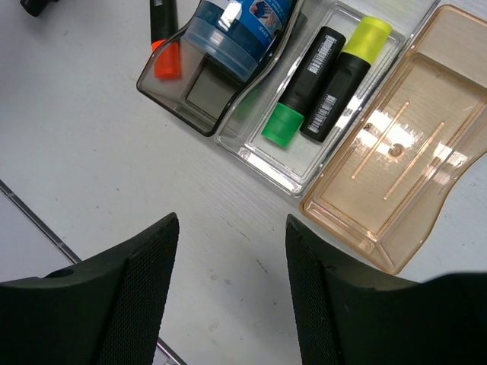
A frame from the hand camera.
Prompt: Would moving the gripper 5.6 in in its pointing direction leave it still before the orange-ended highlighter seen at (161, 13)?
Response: Yep.

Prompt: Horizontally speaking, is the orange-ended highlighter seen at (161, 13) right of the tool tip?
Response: Nope.

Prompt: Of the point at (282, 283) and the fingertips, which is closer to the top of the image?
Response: The fingertips.

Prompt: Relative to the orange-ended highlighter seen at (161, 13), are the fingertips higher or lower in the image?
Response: Lower.

